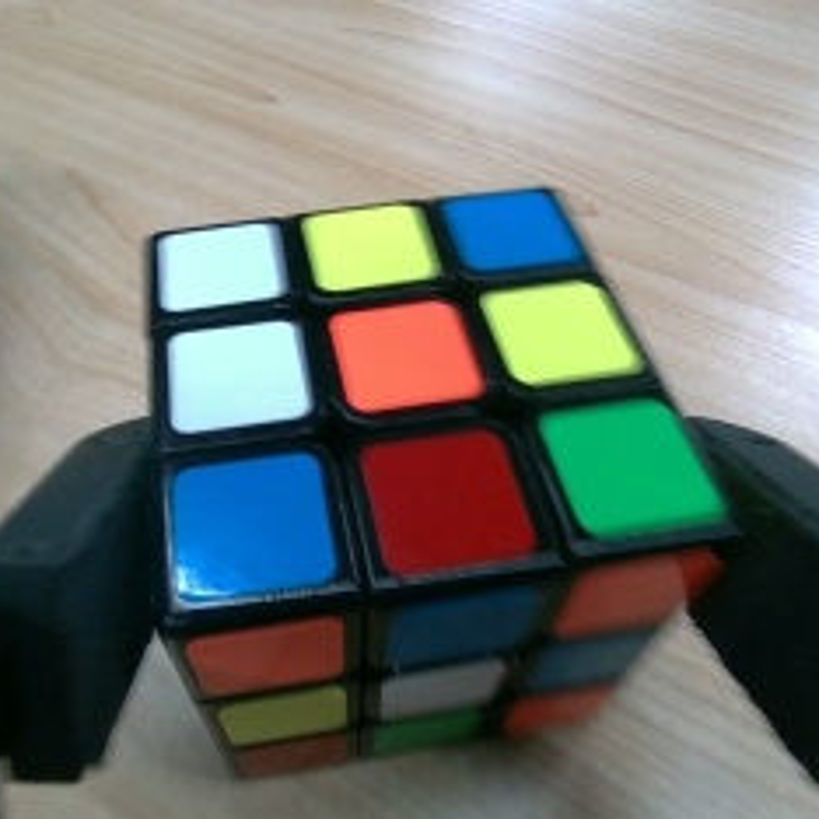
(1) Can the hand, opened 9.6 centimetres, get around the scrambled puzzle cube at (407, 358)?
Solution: Yep.
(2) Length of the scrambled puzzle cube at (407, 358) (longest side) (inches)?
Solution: About 3.0 inches.
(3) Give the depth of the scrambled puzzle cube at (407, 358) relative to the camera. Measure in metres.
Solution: About 0.081 metres.
